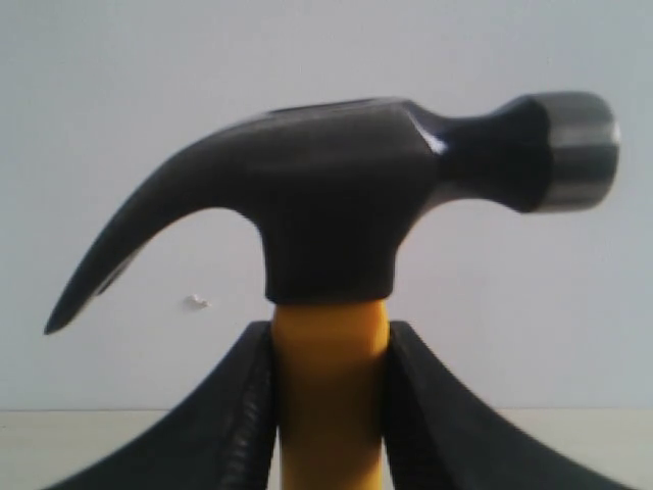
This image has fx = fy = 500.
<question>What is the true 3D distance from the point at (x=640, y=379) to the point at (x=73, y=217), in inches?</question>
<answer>22.3 in.</answer>
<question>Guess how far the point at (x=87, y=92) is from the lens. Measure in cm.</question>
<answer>39.0 cm.</answer>
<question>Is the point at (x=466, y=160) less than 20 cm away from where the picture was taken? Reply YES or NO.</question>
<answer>YES.</answer>
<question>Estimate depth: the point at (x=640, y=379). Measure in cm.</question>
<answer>52.1 cm.</answer>
